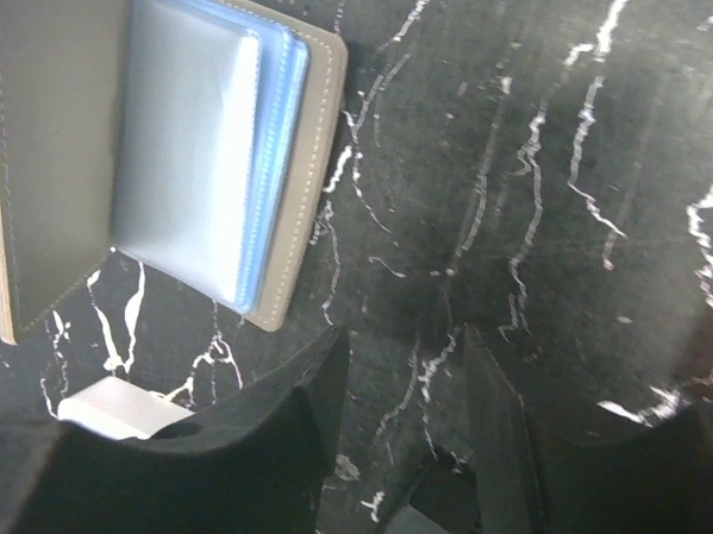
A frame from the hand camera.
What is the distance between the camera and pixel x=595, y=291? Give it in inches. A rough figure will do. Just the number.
6
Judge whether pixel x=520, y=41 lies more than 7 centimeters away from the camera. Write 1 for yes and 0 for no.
1
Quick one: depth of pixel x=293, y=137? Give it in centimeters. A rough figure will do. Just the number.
17
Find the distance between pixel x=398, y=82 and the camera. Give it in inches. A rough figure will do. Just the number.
6
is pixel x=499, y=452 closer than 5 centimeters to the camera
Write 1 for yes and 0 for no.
0
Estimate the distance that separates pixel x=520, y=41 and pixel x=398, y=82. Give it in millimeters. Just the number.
37
